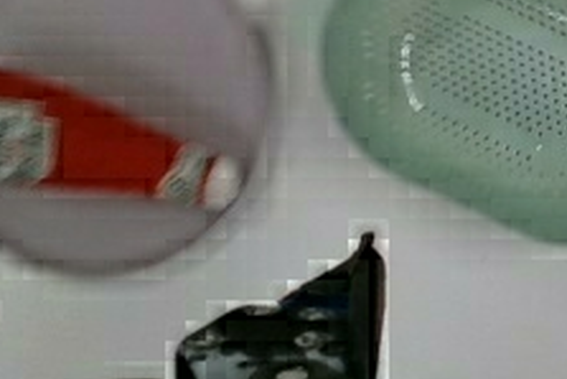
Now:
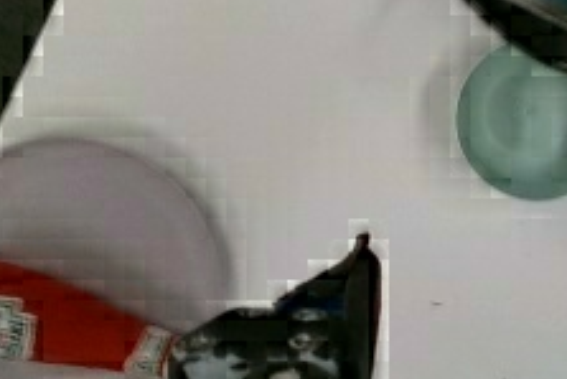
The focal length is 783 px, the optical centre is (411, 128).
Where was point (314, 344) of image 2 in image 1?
on the gripper
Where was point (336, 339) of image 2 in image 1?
on the gripper
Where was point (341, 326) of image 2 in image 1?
on the gripper
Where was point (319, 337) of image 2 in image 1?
on the gripper
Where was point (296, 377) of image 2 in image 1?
on the gripper
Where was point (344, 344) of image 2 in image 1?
on the gripper
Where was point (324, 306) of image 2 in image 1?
on the gripper
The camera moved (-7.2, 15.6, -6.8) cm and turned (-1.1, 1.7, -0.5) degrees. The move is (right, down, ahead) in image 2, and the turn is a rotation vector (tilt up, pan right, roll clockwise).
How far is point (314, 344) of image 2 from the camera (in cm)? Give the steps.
Same point in image 1: it moves with the camera, so can't triangulate
Depth by eye ≈ 11.4 cm
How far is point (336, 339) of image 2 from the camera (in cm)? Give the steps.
Same point in image 1: it moves with the camera, so can't triangulate
Depth by eye ≈ 11.5 cm
